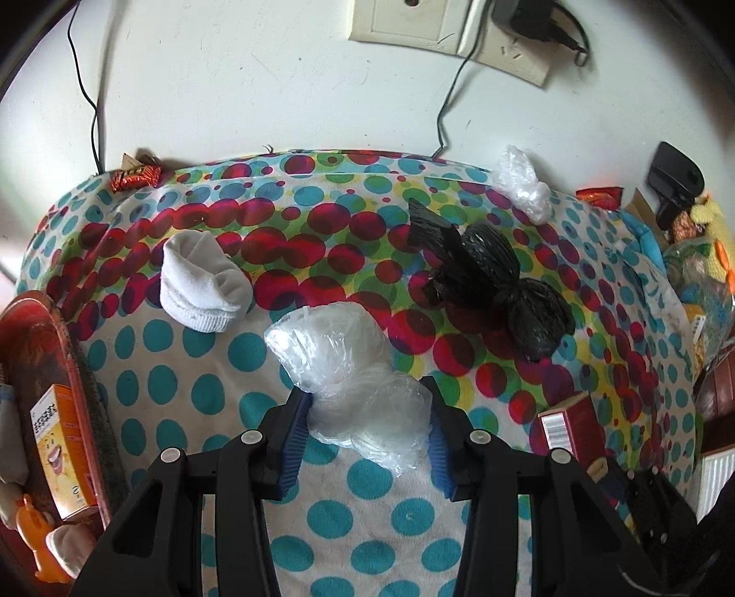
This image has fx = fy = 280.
Work out whether the point at x=501, y=265 or the point at x=346, y=499 is the more distant one.
the point at x=501, y=265
Can you tell me which is farther away, the point at x=179, y=421 or the point at x=296, y=239?
the point at x=296, y=239
Guess how far the point at x=291, y=205 is from the lens. In centimetres, please. No need to be exact. Say it as you would aloud.
twenty-one centimetres
